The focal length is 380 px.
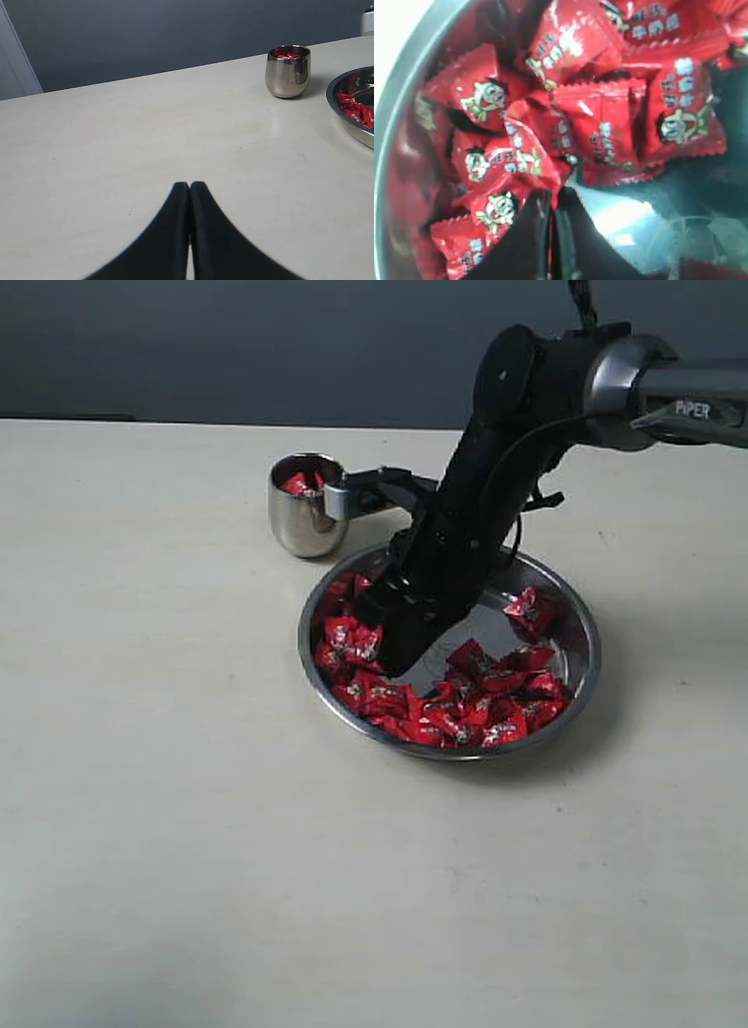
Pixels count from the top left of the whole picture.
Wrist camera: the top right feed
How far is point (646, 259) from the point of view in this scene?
0.142m

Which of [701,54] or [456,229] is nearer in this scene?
[701,54]

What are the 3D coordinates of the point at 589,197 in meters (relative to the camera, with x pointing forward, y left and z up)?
(0.145, -0.011, -0.022)

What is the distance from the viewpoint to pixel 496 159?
136mm

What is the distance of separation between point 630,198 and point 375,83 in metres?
0.126

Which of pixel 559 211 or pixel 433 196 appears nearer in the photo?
pixel 559 211

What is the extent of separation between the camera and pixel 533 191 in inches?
4.41

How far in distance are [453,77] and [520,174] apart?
4.0cm

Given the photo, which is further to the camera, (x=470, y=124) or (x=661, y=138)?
(x=470, y=124)

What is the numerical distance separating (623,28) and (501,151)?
60 millimetres

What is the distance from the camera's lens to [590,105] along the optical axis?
11.2 cm

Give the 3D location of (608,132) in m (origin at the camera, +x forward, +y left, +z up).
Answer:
(0.115, -0.015, 0.002)

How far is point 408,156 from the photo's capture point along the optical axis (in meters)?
0.141

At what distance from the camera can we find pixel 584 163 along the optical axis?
0.433ft

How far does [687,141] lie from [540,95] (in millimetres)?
48

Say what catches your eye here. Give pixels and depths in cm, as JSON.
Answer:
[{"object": "red candy", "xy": [529, 148], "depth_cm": 11.7}]

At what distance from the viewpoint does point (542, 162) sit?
116mm

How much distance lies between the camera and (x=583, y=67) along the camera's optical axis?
0.373 feet
